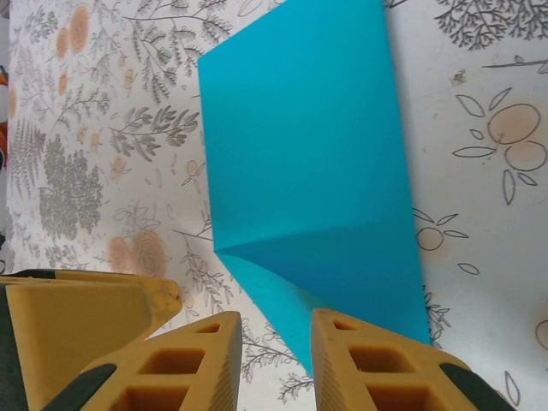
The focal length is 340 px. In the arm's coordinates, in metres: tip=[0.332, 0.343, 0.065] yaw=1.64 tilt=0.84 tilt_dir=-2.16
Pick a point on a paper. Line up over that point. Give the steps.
Paper: at (308, 145)
Going straight down, the gripper lands at: (356, 295)
Offset right in the image ~ -0.020 m
Offset up in the image ~ 0.060 m
Image right, in the arm's axes = (cos(yaw), sin(yaw)) = (cos(1.64), sin(1.64)) = (-0.069, 0.998)
Image up, in the arm's axes = (-sin(yaw), cos(yaw)) = (-0.998, -0.069)
Move = offset right * image right + offset up * image up = -0.020 * (-0.069, 0.998) + 0.060 * (-0.998, -0.069) = (-0.058, -0.024) m
Goal = tip + move = (0.332, 0.343) + (-0.058, -0.024) = (0.274, 0.319) m
Length of the move = sqrt((-0.058)**2 + (-0.024)**2) = 0.063 m
Lined up before the move (within 0.02 m)? 0.063 >= 0.02, so no
